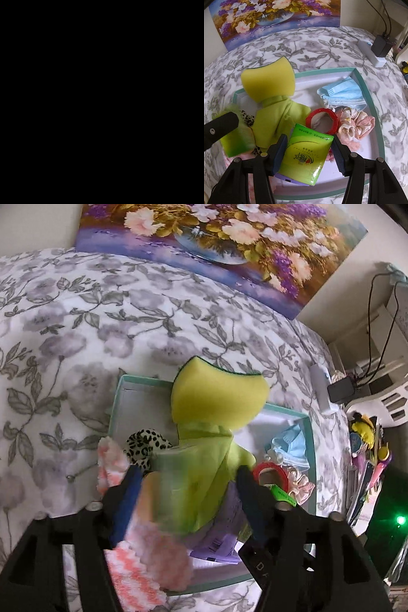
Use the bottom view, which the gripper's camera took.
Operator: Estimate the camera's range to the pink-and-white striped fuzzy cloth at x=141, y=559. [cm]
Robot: around 11.7 centimetres
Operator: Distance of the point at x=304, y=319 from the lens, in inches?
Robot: around 20.4 inches
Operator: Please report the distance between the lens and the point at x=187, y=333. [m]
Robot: around 0.285 metres
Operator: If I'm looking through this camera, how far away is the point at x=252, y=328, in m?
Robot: around 0.356 metres
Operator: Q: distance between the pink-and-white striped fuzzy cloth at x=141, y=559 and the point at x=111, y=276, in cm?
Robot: around 42.4 centimetres
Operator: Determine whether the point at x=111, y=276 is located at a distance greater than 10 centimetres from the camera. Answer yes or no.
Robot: yes
